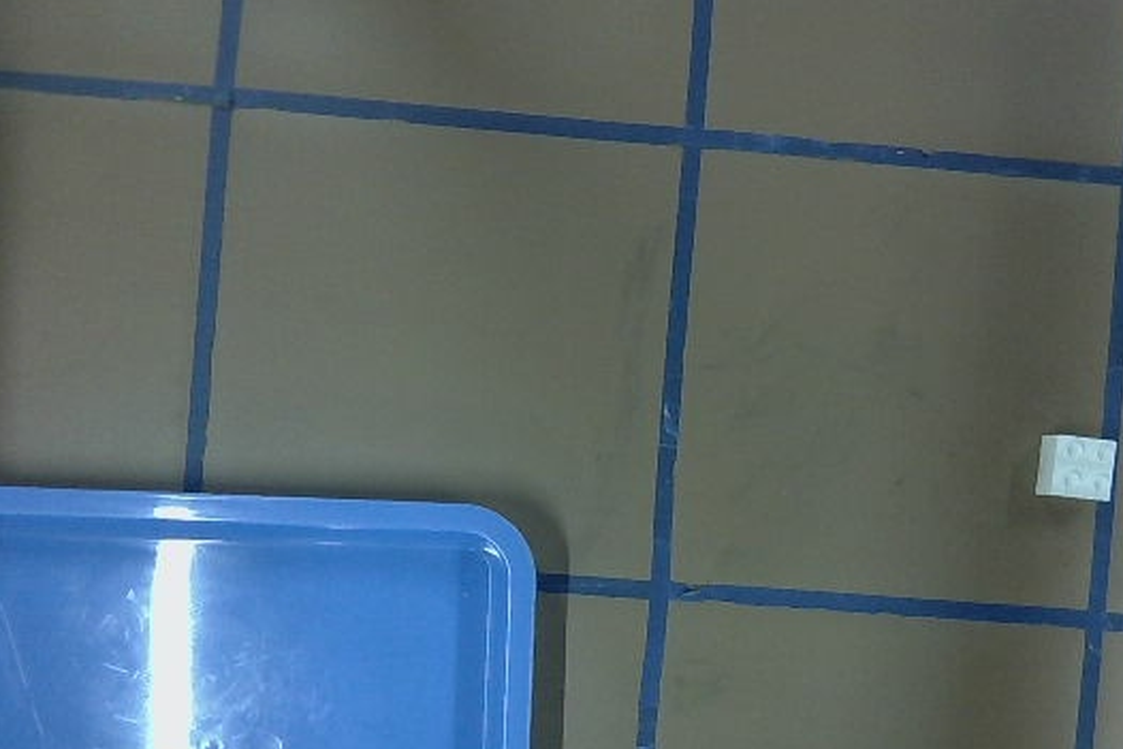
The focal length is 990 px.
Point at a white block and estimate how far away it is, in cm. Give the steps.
Location: (1074, 464)
Edge pixels: (1041, 463), (1113, 471)
Size in the image = √((1113 − 1041)² + (471 − 463)²) = 72 px
Physical size ≈ 3.7 cm
Distance = focal length × physical size ÷ size in the image = 990 × 3.7 ÷ 72 = 50.9 cm
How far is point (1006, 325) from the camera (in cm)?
52.9
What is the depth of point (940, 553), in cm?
53.1
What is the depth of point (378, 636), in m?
0.517
